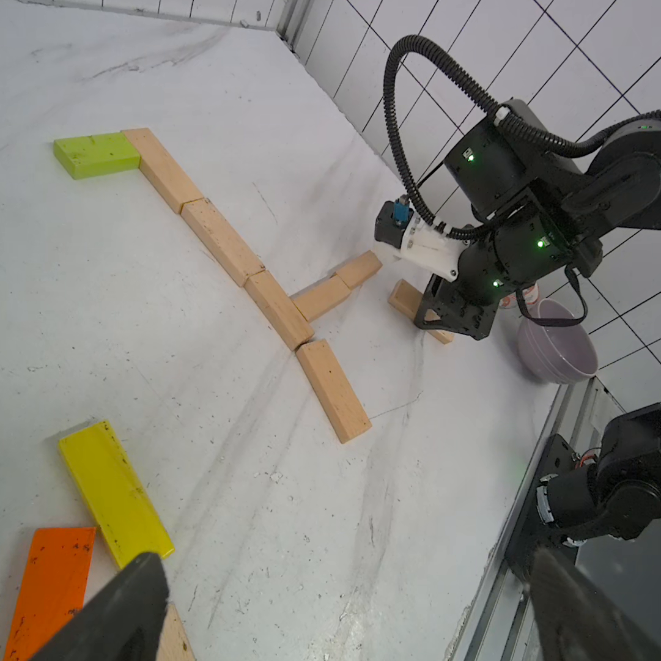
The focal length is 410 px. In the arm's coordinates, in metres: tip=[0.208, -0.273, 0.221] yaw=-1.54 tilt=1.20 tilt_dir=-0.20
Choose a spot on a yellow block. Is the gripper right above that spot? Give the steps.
Yellow block: at (114, 488)
Spot straight below the gripper: (157, 636)
Error right in the picture ≈ -0.045 m
Error up in the picture ≈ 0.065 m
Picture right, in the arm's axes = (cos(yaw), sin(yaw)) = (cos(-1.54), sin(-1.54)) = (0.031, -1.000)
Picture up, in the arm's axes = (-sin(yaw), cos(yaw)) = (1.000, 0.031)
Move = error right * picture right + error up * picture up = -0.045 * (0.031, -1.000) + 0.065 * (1.000, 0.031) = (0.064, 0.047) m
New position = tip + move = (0.208, -0.273) + (0.064, 0.047) = (0.272, -0.226) m
Length of the move = sqrt(0.064^2 + 0.047^2) = 0.079 m
Lined up (within 0.02 m)? 0.079 >= 0.02, so no
